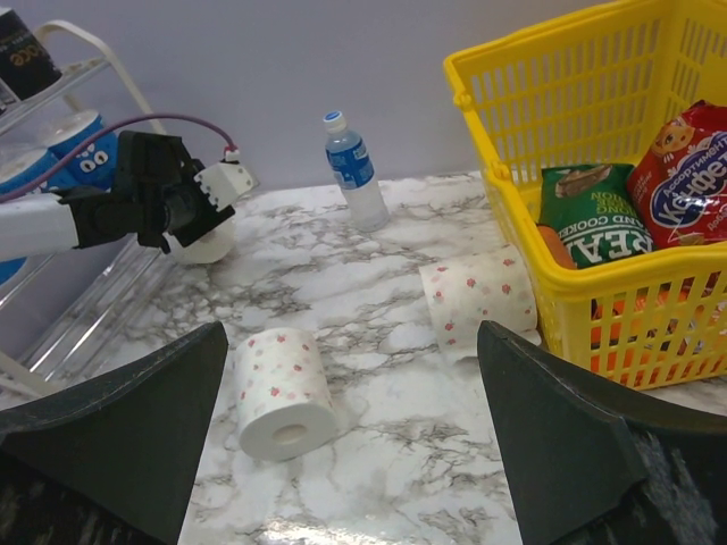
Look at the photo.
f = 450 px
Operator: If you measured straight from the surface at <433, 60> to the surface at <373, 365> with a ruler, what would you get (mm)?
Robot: 481 millimeters
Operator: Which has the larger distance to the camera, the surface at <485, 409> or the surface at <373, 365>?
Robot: the surface at <373, 365>
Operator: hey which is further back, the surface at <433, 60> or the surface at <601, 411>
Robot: the surface at <433, 60>
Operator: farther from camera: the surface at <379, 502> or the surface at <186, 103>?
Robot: the surface at <186, 103>
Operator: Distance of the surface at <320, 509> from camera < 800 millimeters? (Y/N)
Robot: Y
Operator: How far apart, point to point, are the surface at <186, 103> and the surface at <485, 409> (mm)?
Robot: 788 millimeters
